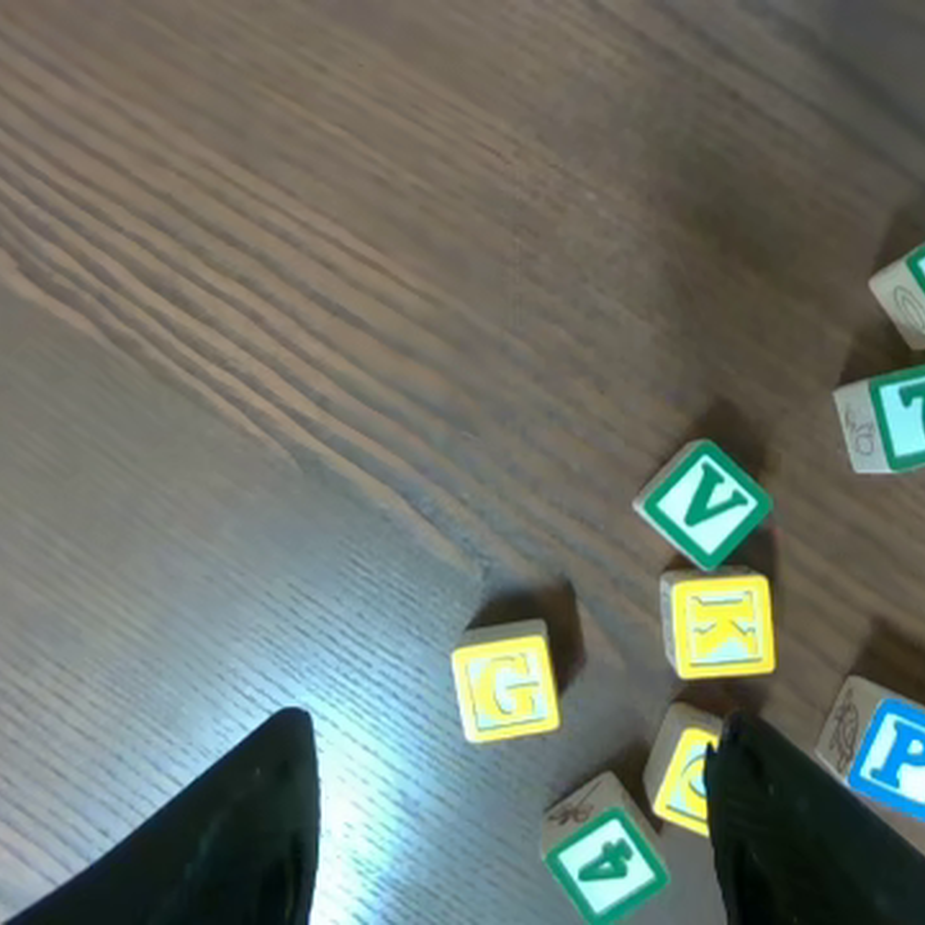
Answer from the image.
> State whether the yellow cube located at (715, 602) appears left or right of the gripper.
Right.
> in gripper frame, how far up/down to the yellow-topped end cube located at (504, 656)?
3.8 in down.
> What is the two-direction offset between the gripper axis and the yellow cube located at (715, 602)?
2.6 in right, 3.1 in down.
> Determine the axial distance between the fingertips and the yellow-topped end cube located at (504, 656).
Approximately 5.4 in.
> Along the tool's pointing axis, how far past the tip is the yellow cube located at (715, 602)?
Approximately 5.6 in.
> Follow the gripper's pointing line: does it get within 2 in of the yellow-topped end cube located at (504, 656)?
No.
